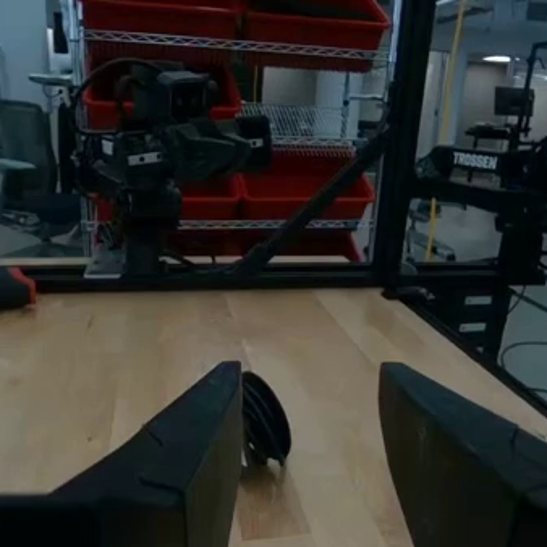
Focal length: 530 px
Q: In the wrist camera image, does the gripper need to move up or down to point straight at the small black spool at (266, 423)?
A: down
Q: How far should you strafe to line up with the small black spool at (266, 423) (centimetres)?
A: left 1.0 centimetres
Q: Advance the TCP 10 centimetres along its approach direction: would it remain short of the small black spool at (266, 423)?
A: yes
